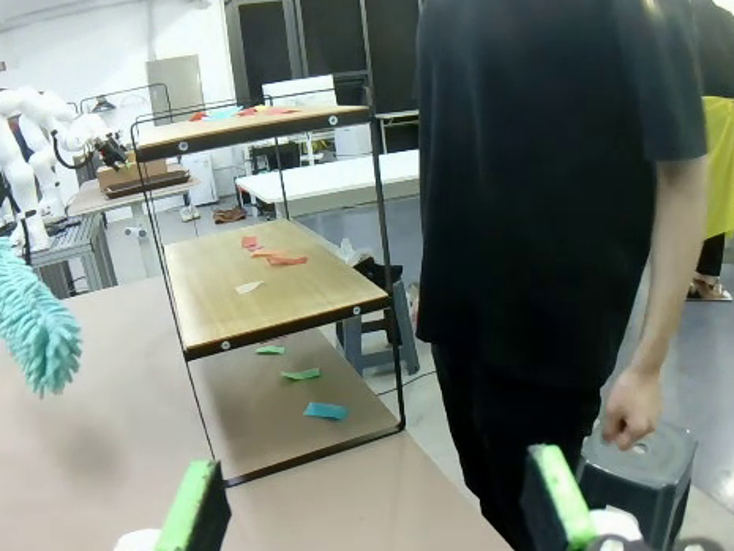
**What's the depth of the point at (725, 204) in this frame?**
approximately 2.20m

**distance from camera to the person located at (559, 147)?**
approximately 0.58m

**I need to know: is the point at (136, 433) over 0.39m from the camera?**
yes

